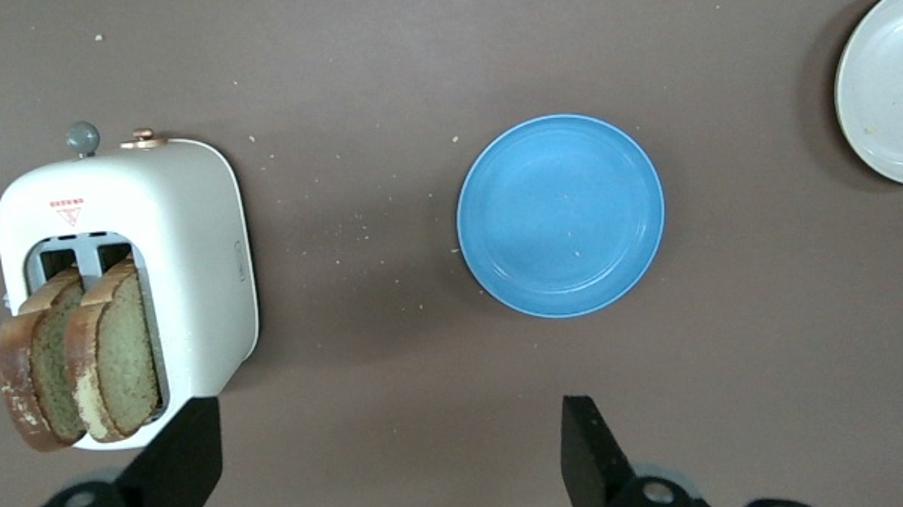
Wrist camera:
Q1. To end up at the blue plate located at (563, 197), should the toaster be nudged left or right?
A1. right

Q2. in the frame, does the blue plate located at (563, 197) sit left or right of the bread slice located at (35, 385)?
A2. right

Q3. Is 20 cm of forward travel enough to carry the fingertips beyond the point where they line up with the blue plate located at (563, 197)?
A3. no

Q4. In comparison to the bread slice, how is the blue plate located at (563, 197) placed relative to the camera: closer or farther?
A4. farther

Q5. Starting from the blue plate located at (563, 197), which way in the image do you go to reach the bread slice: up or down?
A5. down

